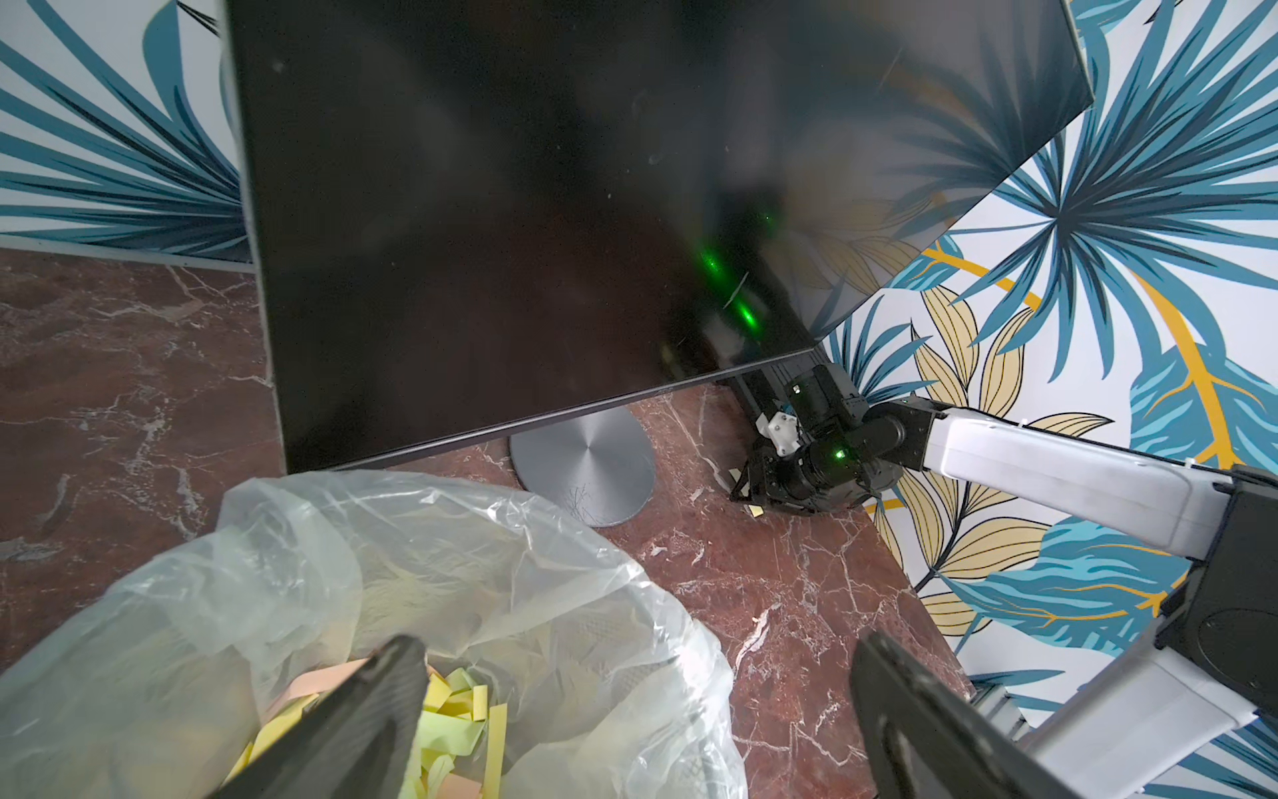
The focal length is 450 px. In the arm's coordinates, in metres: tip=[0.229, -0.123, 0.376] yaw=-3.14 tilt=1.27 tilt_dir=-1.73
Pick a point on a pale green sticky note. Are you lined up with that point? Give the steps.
Pale green sticky note: pixel (446, 734)
Going straight down, the gripper lands at: (401, 796)
Gap right in the image ≈ 0.011 m
Gap up in the image ≈ 0.027 m
Image right, in the arm's axes = (cos(yaw), sin(yaw)) = (cos(-3.14), sin(-3.14)) = (-1.000, -0.002)
Image up, in the arm's axes = (-sin(yaw), cos(yaw)) = (0.002, -1.000)
Move = gap right × image right + gap up × image up = 0.011 × (-1.000, -0.002) + 0.027 × (0.002, -1.000) = (-0.011, -0.027) m
Goal = tip + move = (0.229, -0.123) + (-0.011, -0.027) = (0.218, -0.150) m
Length of the move = √((-0.011)² + (-0.027)²) = 0.029 m
Lined up (within 0.02 m)? 0.029 ≥ 0.02, so no
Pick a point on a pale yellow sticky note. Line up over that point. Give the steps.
Pale yellow sticky note: pixel (494, 761)
Going straight down, the gripper lands at: (401, 796)
Gap right in the image ≈ 0.041 m
Gap up in the image ≈ 0.012 m
Image right, in the arm's axes = (cos(yaw), sin(yaw)) = (cos(-3.14), sin(-3.14)) = (-1.000, -0.002)
Image up, in the arm's axes = (-sin(yaw), cos(yaw)) = (0.002, -1.000)
Move = gap right × image right + gap up × image up = 0.041 × (-1.000, -0.002) + 0.012 × (0.002, -1.000) = (-0.041, -0.012) m
Goal = tip + move = (0.229, -0.123) + (-0.041, -0.012) = (0.188, -0.135) m
Length of the move = √((-0.041)² + (-0.012)²) = 0.043 m
Already lined up (within 0.02 m)? 0.043 ≥ 0.02, so no
